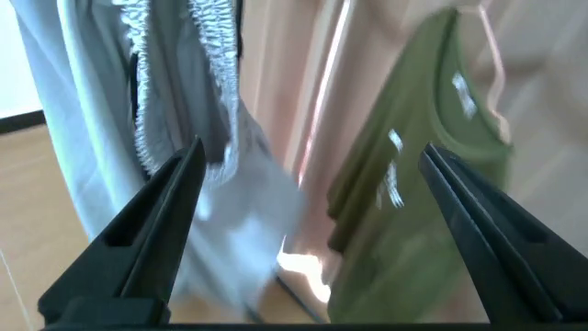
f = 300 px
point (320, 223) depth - 37.9 in
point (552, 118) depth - 16.9 in
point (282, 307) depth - 38.6 in
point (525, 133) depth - 18.1 in
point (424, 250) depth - 12.8 in
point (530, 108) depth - 17.4 in
